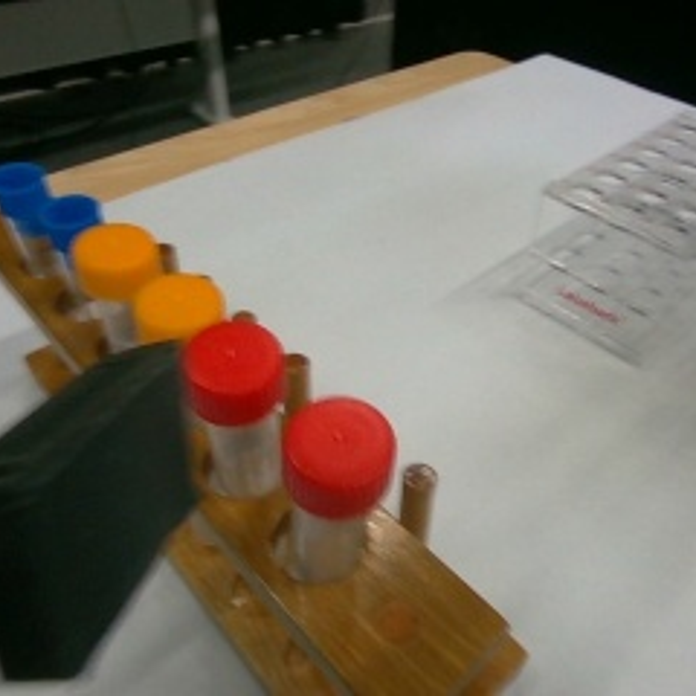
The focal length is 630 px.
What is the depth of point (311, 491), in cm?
11.8
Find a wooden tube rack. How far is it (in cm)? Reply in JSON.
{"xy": [387, 630], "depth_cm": 13.6}
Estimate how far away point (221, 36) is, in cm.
220.9
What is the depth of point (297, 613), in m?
0.138
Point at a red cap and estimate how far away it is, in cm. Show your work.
Position in the image: (337, 436)
Edges: (339, 398), (339, 517)
Span in the image = 517 − 398 = 119 px
Actual span ≈ 2.3 cm
Depth = focal length × actual span ÷ span in the image = 630 × 2.3 ÷ 119 = 12.2 cm
